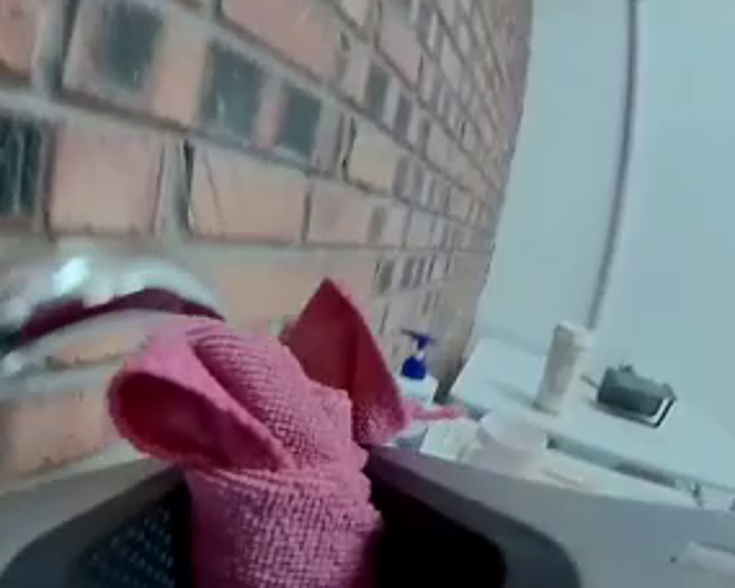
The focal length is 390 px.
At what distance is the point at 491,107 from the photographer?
2.636 feet

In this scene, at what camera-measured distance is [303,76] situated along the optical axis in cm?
24.3

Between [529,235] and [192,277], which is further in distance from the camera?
[529,235]

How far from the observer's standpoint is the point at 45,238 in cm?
12.4

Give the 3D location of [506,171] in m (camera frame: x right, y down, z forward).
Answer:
(0.445, -0.375, 1.199)

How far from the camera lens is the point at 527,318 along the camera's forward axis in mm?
1300

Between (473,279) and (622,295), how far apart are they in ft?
1.726

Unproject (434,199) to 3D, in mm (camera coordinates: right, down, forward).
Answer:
(104, -141, 592)

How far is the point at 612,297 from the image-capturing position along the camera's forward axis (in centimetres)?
120.1

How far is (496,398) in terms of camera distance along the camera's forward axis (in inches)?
33.21

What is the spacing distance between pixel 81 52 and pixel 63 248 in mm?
85

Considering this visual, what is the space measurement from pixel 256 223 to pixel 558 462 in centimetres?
53.0

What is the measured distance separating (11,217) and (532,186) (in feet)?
4.489

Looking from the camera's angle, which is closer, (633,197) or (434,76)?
(434,76)

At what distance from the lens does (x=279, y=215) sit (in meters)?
0.266

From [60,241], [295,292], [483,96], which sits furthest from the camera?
[483,96]

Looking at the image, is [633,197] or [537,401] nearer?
[537,401]

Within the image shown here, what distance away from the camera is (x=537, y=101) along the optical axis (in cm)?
121.1

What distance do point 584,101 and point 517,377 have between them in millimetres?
900

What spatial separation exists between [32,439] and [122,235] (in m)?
0.114

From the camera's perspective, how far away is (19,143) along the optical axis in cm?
10.2

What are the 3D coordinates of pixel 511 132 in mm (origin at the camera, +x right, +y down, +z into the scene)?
(453, -478, 1139)

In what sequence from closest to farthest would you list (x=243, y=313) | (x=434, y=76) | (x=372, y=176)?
(x=243, y=313) → (x=372, y=176) → (x=434, y=76)
